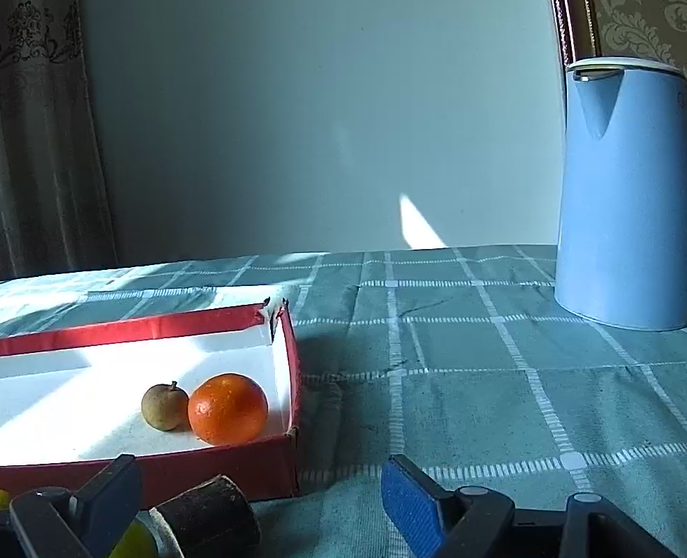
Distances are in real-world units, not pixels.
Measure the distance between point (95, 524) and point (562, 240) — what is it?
48.0 centimetres

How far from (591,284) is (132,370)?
15.55 inches

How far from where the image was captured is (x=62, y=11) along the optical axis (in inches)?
48.76

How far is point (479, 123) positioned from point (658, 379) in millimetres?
845

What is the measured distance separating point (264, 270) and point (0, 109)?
2.993 ft

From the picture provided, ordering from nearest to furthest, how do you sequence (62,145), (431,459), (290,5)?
(431,459) → (290,5) → (62,145)

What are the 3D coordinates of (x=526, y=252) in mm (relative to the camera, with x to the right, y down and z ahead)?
(247, -40, 675)

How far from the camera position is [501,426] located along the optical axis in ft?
0.912

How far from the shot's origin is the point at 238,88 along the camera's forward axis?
1.217 m

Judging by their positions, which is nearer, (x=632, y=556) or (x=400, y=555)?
(x=632, y=556)

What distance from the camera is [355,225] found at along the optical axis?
3.992ft

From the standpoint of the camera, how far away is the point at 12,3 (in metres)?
1.063

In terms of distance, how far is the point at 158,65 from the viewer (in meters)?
1.264

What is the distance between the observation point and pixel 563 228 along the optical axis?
472 mm

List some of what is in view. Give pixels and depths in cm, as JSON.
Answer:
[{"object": "tall light blue kettle", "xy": [625, 189], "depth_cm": 39.5}]

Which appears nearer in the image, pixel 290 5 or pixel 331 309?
pixel 331 309

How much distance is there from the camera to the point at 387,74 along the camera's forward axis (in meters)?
1.097

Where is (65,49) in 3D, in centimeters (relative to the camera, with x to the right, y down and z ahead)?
(-77.7, -70.5, 126.9)
